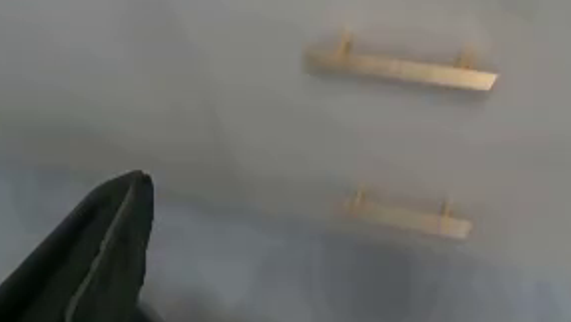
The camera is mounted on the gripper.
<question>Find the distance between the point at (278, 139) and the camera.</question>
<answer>71.3 centimetres</answer>
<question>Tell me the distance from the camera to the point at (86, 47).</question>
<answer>65.9 centimetres</answer>
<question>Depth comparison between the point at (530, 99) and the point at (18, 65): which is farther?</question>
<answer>The point at (18, 65)</answer>
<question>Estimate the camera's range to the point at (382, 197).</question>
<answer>75.2 centimetres</answer>
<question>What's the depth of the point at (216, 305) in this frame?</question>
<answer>84.7 centimetres</answer>
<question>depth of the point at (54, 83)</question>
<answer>74.1 centimetres</answer>
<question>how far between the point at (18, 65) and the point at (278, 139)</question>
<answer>28.4 centimetres</answer>
